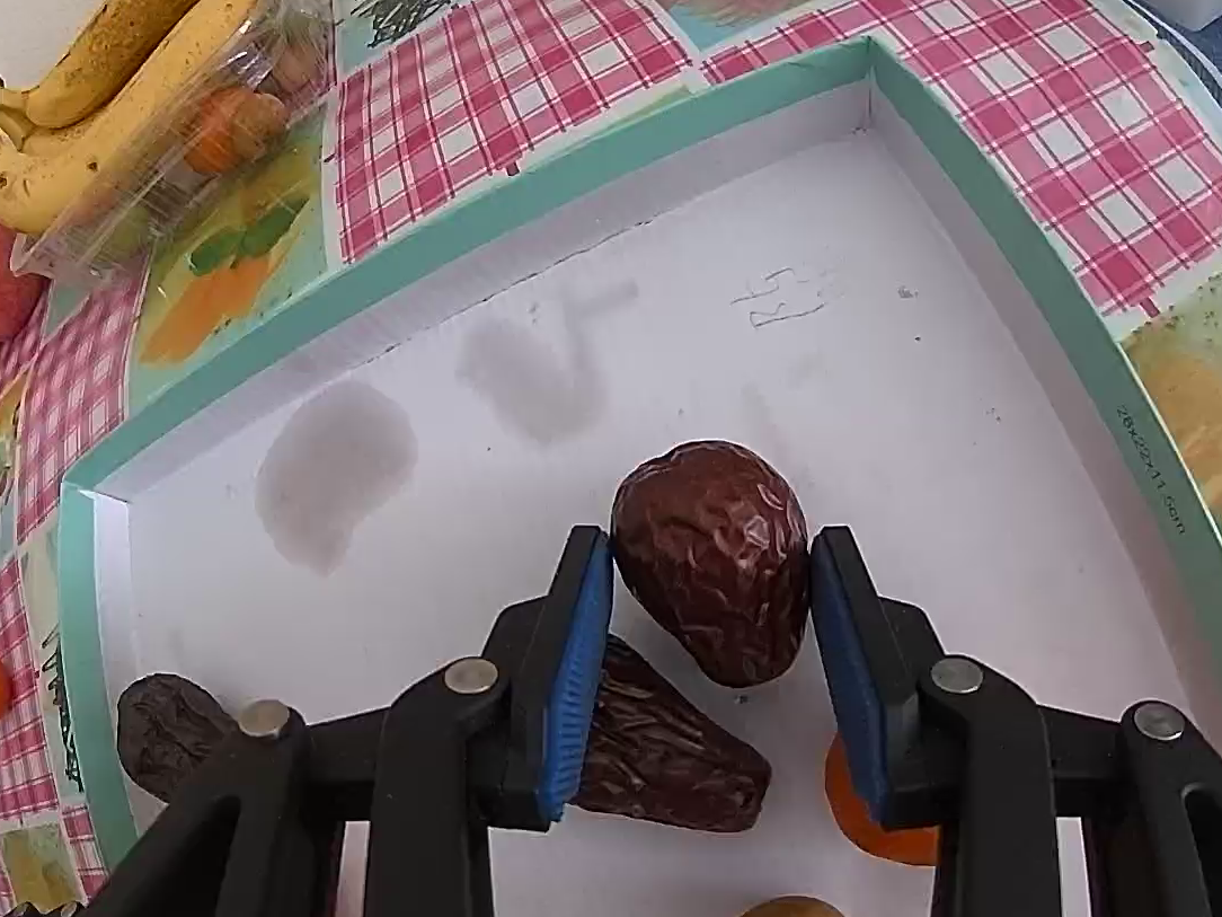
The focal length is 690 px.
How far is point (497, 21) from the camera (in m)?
0.228
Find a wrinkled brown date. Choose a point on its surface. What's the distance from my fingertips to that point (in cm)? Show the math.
Where the fingertips would meet: pixel (709, 559), depth ≈ 12.9 cm
Wrinkled brown date: pixel (709, 532), depth ≈ 10.8 cm
Forward = object depth - fingertip depth = 10.8 - 12.9 = -2.1 cm
Right of the fingertips ≈ 0.0 cm
Down from the fingertips ≈ -1.0 cm
Distance = sqrt(forward^2 + right^2 + down^2) = sqrt((-2.1)^2 + 0.0^2 + (-1.0)^2) = 2.3 cm
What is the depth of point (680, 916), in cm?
10.7
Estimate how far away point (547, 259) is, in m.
0.168
